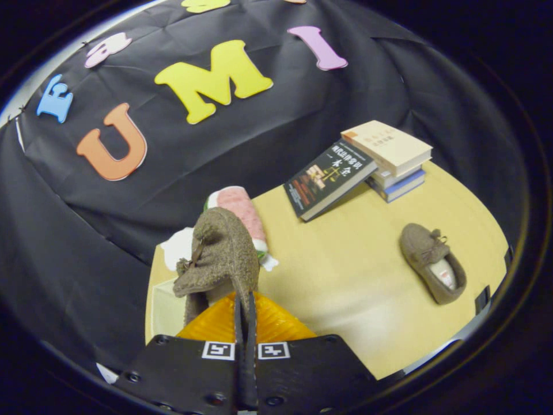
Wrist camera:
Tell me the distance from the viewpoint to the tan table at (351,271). Around 36.5 cm.
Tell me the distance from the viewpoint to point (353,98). Around 64.2 cm.
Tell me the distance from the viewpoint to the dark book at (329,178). Around 50.6 cm.
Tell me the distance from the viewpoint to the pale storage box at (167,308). Around 29.9 cm.
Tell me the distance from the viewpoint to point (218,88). Around 50.9 cm.
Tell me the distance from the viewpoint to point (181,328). Around 28.6 cm.
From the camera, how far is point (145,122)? Around 50.3 cm.
